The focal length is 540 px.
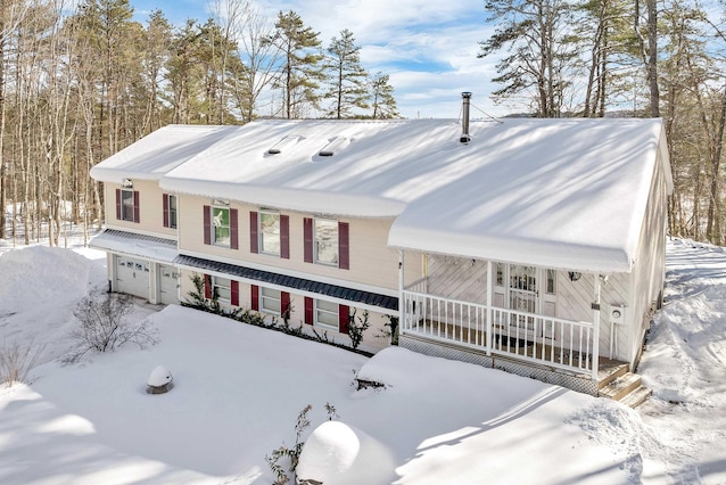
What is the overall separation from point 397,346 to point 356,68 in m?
30.6

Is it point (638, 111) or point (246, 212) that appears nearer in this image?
point (246, 212)

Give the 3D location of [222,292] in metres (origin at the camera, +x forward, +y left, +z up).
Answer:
(16.90, 4.40, -1.55)

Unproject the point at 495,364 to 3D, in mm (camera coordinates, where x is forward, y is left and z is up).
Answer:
(10537, -2585, -2387)

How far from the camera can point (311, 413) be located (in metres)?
9.98

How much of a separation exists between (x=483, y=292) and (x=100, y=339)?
391 inches

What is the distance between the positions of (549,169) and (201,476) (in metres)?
8.94

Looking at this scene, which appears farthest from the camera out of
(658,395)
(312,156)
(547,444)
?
(312,156)

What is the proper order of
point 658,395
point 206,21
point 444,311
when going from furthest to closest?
point 206,21
point 444,311
point 658,395

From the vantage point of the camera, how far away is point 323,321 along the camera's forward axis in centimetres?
1465

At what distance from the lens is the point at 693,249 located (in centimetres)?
2359

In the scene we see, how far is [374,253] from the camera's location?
13.3 meters

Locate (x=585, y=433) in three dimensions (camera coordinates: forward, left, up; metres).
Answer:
(8.25, -3.40, -2.91)

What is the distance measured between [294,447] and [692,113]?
2945cm

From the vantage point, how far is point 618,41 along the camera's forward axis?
84.5 ft

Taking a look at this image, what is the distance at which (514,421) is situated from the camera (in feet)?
28.5

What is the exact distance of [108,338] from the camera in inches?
558

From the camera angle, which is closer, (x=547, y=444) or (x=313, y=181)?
(x=547, y=444)

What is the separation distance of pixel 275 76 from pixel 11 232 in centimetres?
2094

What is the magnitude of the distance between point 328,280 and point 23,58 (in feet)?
82.5

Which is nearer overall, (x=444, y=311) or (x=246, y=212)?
(x=444, y=311)

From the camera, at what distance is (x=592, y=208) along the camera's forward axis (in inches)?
390

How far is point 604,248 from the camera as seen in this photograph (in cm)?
883
